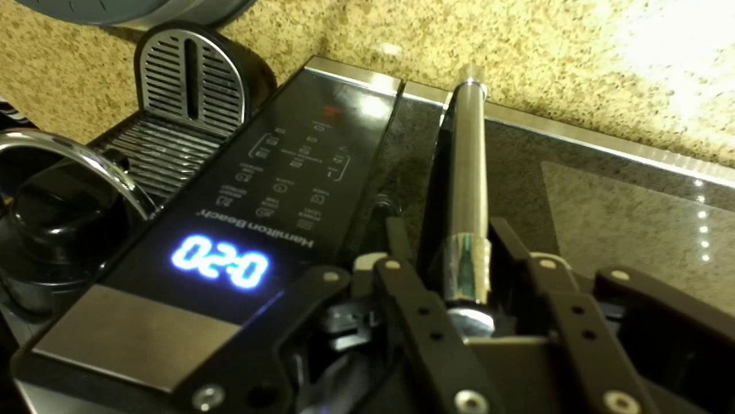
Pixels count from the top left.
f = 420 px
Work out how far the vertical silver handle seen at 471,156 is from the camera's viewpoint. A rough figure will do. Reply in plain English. About 195 millimeters.
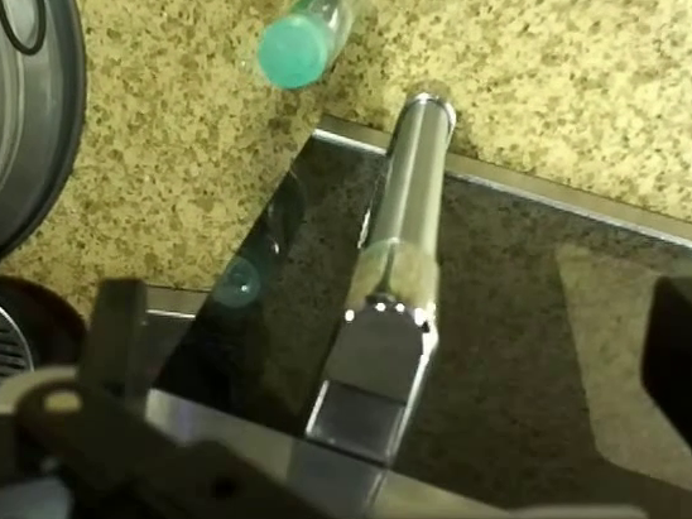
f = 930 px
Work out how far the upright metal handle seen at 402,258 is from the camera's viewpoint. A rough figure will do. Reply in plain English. About 212 millimeters.
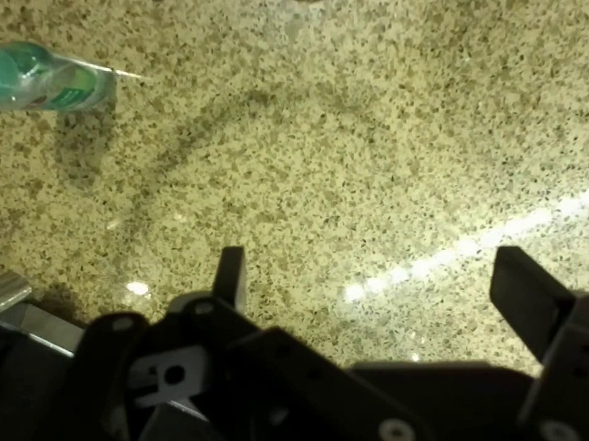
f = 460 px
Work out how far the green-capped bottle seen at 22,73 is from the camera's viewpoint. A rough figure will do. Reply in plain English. About 190 millimeters.
